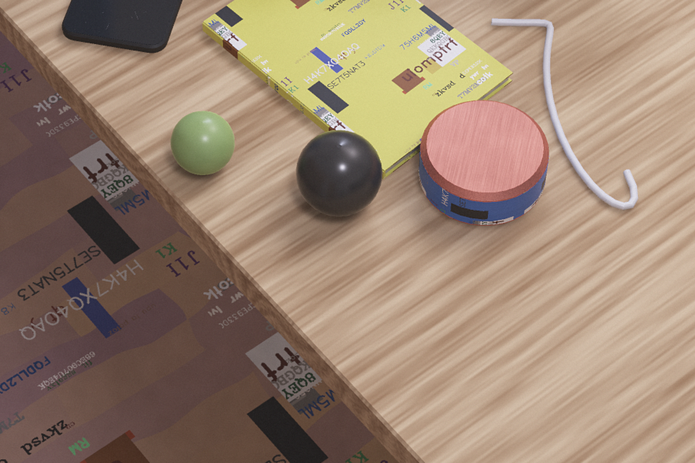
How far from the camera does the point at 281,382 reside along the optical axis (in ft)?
6.71

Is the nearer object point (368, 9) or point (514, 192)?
point (514, 192)

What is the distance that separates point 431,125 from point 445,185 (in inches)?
1.92

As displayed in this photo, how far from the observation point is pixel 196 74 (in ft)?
4.39

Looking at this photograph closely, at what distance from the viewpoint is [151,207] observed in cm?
218.1

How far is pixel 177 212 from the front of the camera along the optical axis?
128.7 cm

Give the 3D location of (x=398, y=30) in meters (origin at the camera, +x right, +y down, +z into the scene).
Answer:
(0.036, -0.142, 1.352)

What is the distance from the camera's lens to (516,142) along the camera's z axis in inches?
49.61

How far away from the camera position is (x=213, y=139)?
1.26m

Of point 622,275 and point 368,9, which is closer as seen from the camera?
point 622,275

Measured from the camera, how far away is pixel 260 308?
1252 millimetres

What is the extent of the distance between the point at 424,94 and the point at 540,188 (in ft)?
0.37

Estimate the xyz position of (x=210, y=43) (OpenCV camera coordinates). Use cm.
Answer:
(-9.7, -13.3, 135.5)

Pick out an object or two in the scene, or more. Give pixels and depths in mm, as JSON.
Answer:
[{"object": "can", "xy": [483, 162], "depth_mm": 1250}]

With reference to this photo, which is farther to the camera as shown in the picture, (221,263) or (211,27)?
(211,27)

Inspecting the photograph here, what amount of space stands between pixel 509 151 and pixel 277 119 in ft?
0.55

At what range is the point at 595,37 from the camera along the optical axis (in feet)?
4.47
